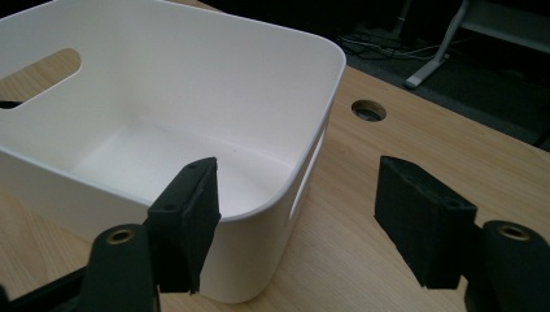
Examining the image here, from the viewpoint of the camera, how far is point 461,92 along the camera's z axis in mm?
1570

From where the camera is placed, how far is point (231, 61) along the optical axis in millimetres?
276

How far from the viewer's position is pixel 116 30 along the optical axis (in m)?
0.298

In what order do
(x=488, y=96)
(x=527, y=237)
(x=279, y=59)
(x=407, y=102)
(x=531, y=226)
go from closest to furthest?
(x=527, y=237), (x=279, y=59), (x=531, y=226), (x=407, y=102), (x=488, y=96)

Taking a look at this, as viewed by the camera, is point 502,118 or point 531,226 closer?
point 531,226

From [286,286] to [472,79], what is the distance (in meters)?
1.928

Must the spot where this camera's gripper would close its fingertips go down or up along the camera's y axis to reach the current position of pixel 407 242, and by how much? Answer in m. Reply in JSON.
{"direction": "down", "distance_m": 0.018}

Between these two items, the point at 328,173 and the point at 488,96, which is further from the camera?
the point at 488,96

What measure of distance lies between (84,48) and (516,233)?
1.152 ft

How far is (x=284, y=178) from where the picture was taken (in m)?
0.300

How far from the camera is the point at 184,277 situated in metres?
0.070

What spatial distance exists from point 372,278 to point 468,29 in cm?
177.7

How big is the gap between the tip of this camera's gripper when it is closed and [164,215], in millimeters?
59

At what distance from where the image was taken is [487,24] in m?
1.466

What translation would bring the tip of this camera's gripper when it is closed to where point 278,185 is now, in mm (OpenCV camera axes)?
(-5, 24, 182)

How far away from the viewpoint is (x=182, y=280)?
0.232ft

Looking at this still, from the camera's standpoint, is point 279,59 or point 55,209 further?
point 279,59

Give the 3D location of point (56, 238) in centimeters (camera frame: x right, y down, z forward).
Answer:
(-19.9, 7.6, 25.6)

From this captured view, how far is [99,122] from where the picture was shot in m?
0.323

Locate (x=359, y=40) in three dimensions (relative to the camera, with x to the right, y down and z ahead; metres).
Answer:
(0.585, -0.784, 1.923)

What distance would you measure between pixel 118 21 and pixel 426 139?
38.8cm

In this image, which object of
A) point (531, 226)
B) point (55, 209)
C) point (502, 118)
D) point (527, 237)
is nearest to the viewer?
point (527, 237)

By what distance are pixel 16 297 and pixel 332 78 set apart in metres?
0.311

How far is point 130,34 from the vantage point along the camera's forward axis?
0.302 metres

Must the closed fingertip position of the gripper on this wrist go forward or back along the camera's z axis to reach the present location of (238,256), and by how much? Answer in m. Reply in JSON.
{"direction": "forward", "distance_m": 0.039}

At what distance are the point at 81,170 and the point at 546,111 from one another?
2.045 meters

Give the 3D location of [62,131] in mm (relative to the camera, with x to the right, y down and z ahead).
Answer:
(-218, -24, 289)
